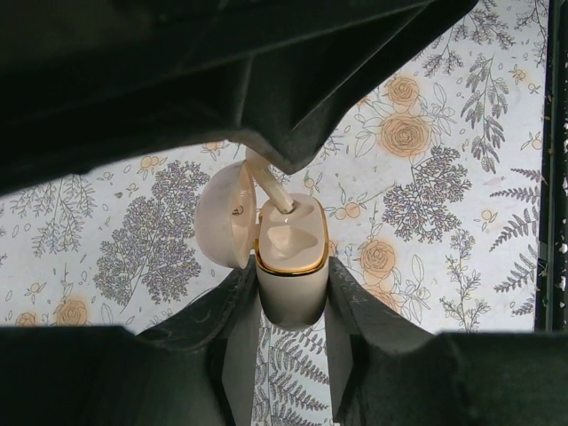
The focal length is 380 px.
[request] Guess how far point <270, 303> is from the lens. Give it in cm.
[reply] It's about 11.3 centimeters away.
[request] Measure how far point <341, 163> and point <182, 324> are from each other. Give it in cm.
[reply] 25.1 centimeters
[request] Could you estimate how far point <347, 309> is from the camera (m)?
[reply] Close to 0.091 meters.
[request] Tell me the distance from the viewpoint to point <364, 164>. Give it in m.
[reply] It's roughly 0.311 meters from the lens.
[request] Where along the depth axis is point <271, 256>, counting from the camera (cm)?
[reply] Depth: 11.4 centimeters.
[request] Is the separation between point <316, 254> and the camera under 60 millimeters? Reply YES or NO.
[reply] NO.
